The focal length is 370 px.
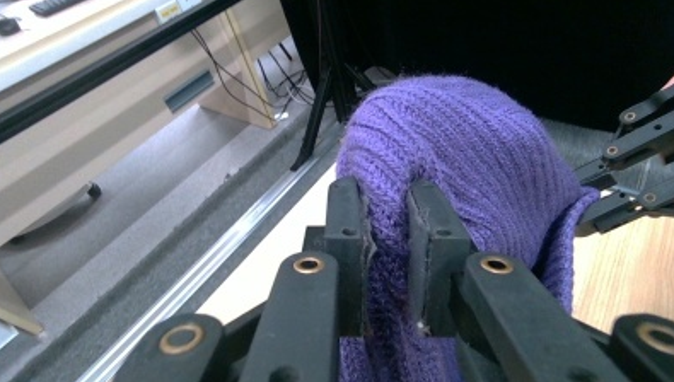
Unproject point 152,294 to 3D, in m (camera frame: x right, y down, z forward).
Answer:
(-0.615, 0.345, 1.245)

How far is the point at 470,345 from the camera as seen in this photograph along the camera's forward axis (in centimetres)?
7.0

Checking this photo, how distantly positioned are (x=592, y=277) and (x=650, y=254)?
7.2 centimetres

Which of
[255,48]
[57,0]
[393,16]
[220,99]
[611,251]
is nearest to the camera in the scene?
[611,251]

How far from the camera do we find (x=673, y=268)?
39.0 cm

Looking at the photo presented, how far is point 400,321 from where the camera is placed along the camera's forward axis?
3.75 inches

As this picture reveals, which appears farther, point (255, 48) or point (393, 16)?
point (255, 48)

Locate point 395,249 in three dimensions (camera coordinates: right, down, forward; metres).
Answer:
(0.015, 0.015, 0.094)

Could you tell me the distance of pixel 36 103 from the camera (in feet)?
2.44

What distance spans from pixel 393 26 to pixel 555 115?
673 millimetres

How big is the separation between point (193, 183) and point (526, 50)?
1333 millimetres

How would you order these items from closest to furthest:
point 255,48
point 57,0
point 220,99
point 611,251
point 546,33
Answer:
point 611,251
point 546,33
point 57,0
point 255,48
point 220,99

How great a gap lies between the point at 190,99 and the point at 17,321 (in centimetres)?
88.4

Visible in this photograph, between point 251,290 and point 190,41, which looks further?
point 190,41

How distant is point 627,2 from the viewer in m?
0.89

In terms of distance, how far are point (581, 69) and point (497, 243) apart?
122.0 cm

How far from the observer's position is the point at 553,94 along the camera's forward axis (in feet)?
3.90

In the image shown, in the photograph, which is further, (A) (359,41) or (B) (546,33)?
(A) (359,41)

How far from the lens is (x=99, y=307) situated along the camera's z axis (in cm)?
124.4

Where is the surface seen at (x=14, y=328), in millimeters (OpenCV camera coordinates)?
(-985, 420, 1148)

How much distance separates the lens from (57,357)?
116.0cm

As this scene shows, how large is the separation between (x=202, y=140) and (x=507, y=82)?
4.377 ft

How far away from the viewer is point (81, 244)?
4.753 feet
